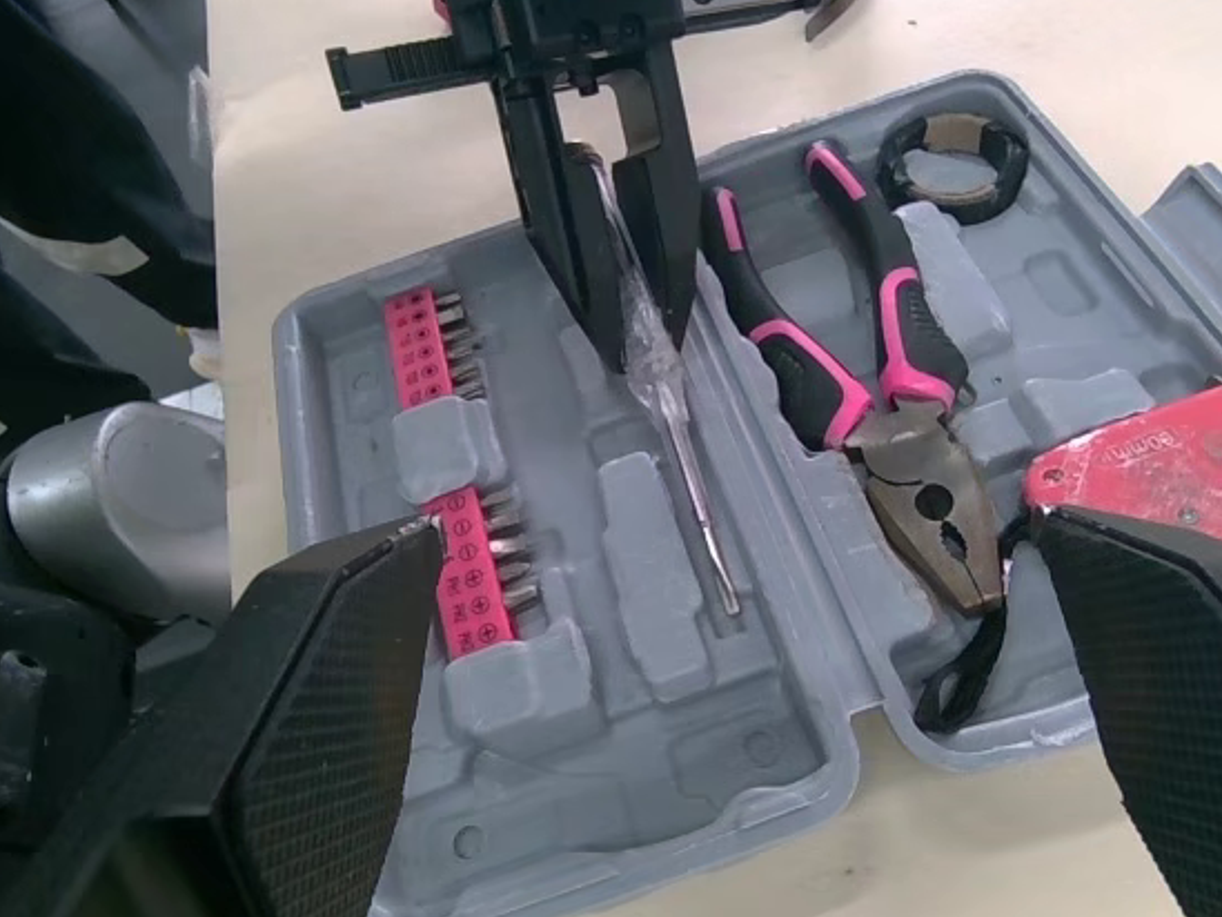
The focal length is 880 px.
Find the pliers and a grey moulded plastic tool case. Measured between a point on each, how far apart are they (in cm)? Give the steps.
Pliers: at (931, 506), depth ~ 21.5 cm
Grey moulded plastic tool case: at (611, 755), depth ~ 20.2 cm
Difference across the image ~ 9.6 cm
Depth difference = 21.5 - 20.2 = 1.3 cm
Straight-line distance = sqrt(difference across the image**2 + depth difference**2) = sqrt(9.6**2 + 1.3**2) = 9.7 cm
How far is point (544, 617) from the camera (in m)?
0.221
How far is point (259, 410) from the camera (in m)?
0.284
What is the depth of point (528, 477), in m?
0.242
